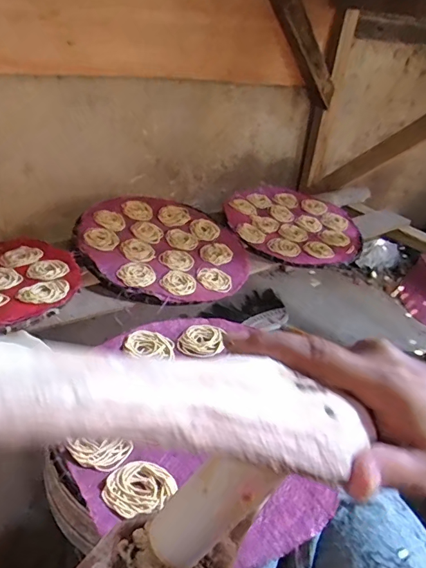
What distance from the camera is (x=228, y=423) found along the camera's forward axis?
0.140 m

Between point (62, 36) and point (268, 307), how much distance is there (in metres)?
0.936

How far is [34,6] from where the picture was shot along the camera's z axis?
2.792 ft

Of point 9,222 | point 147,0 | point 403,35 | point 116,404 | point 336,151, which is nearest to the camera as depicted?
point 116,404

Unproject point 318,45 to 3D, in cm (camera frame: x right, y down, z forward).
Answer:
(27.5, -61.9, 117.5)

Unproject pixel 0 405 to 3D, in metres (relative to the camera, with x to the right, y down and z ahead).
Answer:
(-0.044, 0.025, 0.089)

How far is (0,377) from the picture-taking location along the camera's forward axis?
0.300ft

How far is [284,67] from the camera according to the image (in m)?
1.214

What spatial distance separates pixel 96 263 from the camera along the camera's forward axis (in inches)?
33.00

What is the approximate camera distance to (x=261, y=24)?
107.6cm

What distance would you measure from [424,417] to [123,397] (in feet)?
0.532

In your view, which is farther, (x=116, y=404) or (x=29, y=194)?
(x=29, y=194)

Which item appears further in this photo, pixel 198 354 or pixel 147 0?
pixel 147 0

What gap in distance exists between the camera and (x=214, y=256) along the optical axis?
0.939m

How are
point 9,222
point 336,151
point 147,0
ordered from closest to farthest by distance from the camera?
point 147,0
point 9,222
point 336,151

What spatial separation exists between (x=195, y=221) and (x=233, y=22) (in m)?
0.453

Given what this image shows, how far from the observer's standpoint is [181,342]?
64.2 cm

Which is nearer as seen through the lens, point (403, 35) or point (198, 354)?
point (198, 354)

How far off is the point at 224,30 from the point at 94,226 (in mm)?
549

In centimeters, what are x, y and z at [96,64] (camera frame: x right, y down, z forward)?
(-25.0, -47.2, 97.5)

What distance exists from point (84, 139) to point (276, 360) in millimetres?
1013

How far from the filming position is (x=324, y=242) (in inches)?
42.69

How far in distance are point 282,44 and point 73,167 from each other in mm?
616
